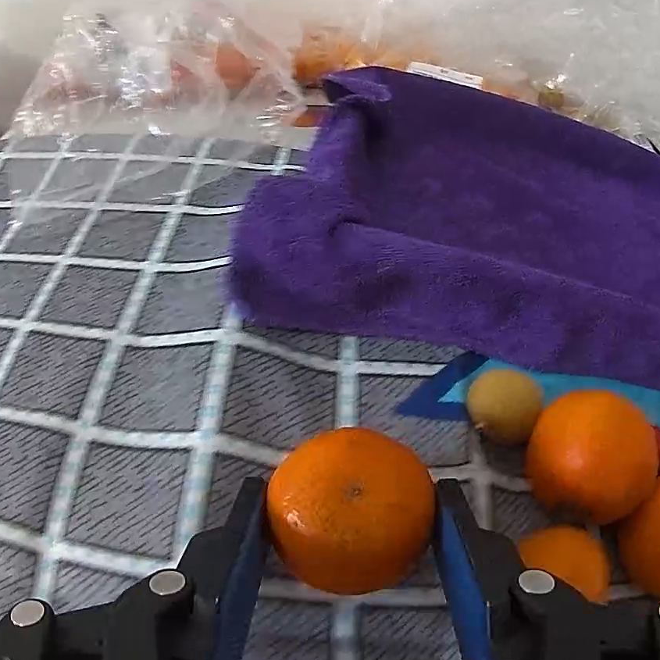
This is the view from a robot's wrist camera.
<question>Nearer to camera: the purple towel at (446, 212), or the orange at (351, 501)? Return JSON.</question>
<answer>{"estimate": "orange"}</answer>
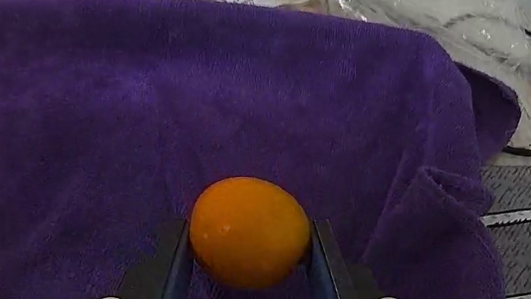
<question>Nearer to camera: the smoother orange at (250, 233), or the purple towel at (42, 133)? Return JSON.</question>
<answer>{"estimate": "smoother orange"}</answer>
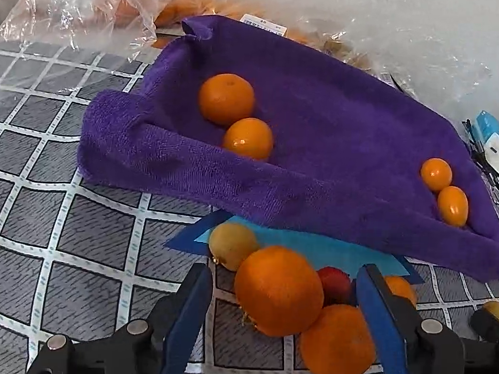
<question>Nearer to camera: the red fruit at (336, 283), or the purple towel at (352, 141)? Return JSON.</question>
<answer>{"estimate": "red fruit"}</answer>
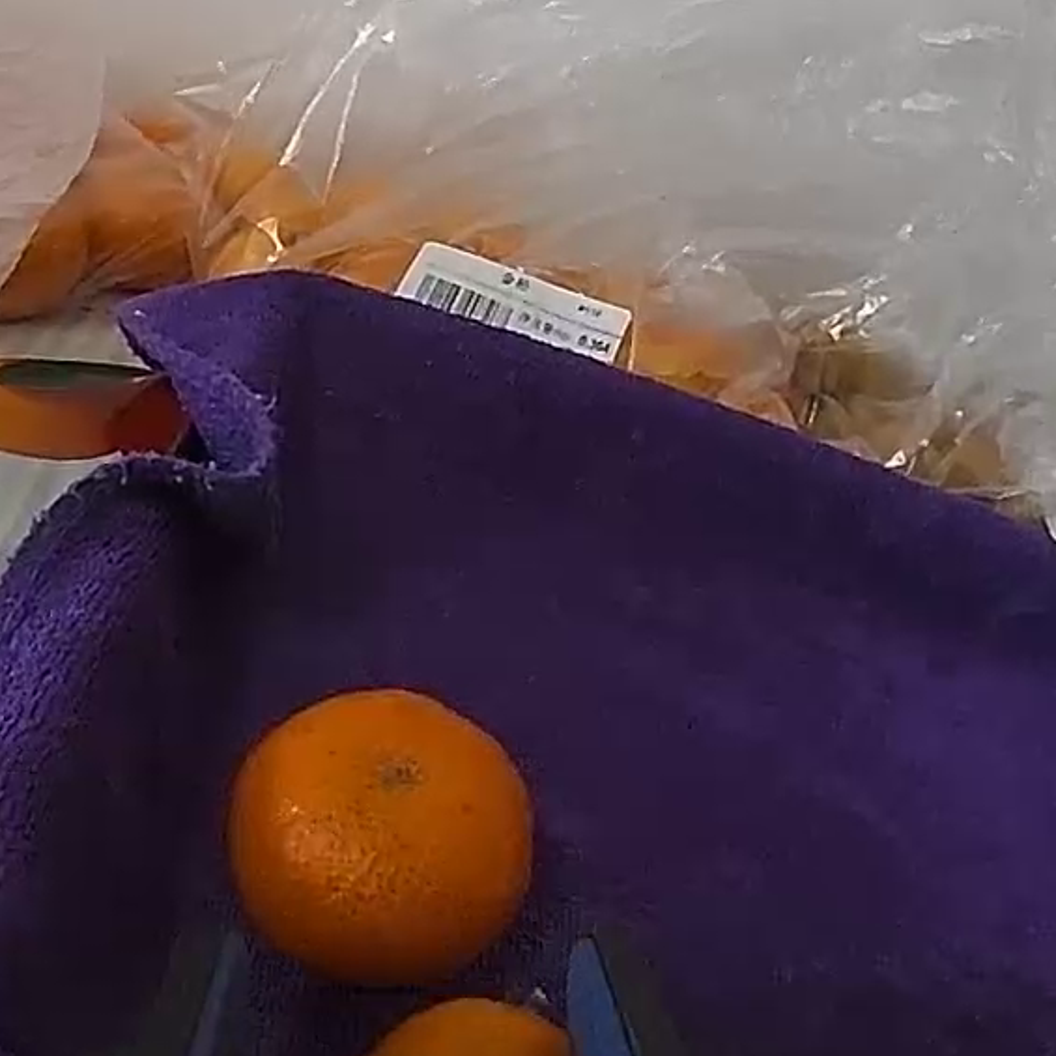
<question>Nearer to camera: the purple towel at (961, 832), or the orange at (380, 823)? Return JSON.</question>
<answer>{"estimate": "orange"}</answer>
